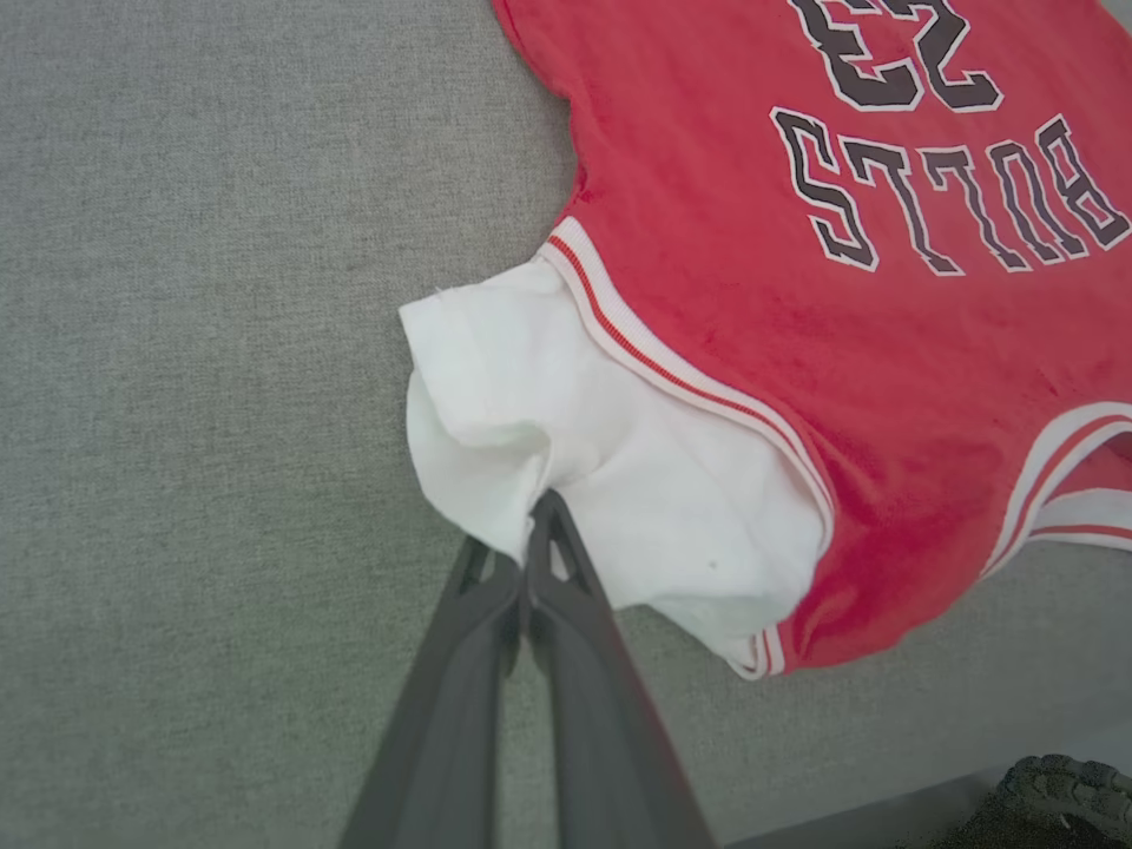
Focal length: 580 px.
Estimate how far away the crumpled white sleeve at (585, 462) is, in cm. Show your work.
Physical size ≈ 12.1 cm
Endpoints: (400, 311), (778, 619)
Size in pixels = √((778 - 400)² + (619 - 311)²) = 488 px
Distance = focal length · physical size / size in pixels = 580 · 12.1 / 488 = 14.4 cm
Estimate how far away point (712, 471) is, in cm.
14.7
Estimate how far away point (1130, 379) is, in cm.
20.4
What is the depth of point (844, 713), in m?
0.168
